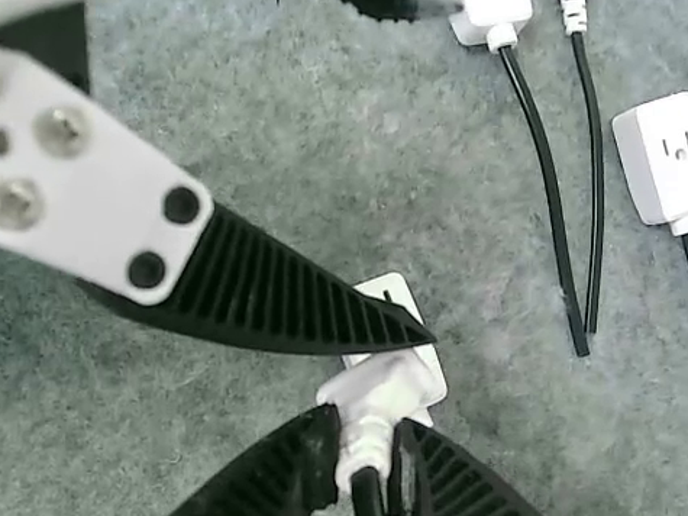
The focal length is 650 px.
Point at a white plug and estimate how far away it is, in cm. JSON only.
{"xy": [658, 135], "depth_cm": 26.8}
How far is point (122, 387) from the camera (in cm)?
22.6
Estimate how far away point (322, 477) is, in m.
0.119
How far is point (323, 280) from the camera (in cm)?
14.9
